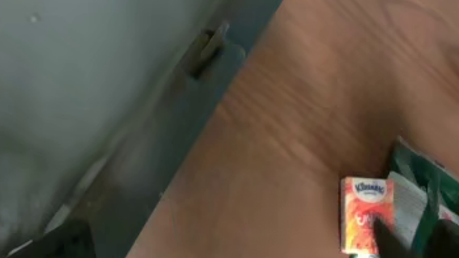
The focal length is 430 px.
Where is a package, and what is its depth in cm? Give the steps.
Pixel: (365, 191)
Edge pixels: (367, 178), (367, 253)
Apparent span = 253 - 178 = 75 px
Actual span ≈ 7.2 cm
Distance = focal length × actual span / apparent span = 430 × 7.2 / 75 = 41.3 cm
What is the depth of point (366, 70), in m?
0.510
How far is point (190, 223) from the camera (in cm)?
39.1
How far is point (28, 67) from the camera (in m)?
0.358
